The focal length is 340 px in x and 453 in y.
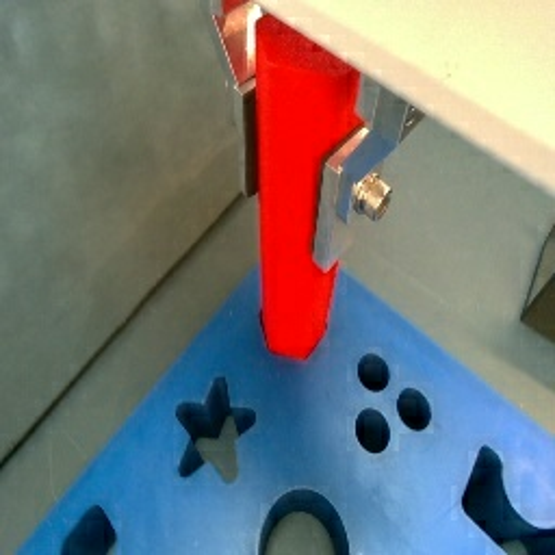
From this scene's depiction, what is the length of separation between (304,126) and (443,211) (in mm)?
266

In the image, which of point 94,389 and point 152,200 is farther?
point 152,200

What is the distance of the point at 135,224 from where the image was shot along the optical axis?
0.914ft

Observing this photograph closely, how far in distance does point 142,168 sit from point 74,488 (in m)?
0.18

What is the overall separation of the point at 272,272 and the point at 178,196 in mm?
170

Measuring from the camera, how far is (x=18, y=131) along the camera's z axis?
23.4 cm

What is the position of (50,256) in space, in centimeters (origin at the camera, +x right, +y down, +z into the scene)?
(-16.0, -1.3, 24.4)

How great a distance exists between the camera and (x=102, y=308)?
0.26 m

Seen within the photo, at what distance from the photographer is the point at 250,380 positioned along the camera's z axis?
20.1 cm

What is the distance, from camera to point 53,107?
9.67 inches

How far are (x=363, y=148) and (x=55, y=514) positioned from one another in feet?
0.64

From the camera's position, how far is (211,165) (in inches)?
12.54

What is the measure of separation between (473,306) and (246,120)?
23.8 centimetres

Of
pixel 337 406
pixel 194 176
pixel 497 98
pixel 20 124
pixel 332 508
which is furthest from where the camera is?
pixel 194 176

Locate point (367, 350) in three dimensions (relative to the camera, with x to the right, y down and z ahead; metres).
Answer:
(0.059, 0.032, 0.206)

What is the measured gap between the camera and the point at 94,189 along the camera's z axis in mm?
261

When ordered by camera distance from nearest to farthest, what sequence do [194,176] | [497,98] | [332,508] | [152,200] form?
[497,98] < [332,508] < [152,200] < [194,176]

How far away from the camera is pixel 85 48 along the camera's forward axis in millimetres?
258

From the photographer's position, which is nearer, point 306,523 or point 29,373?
point 306,523

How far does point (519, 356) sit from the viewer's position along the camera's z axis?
0.25 m

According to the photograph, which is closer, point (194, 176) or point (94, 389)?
point (94, 389)

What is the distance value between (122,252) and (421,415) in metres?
0.23

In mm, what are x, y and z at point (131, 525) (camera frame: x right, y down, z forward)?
(-69, 91, 167)
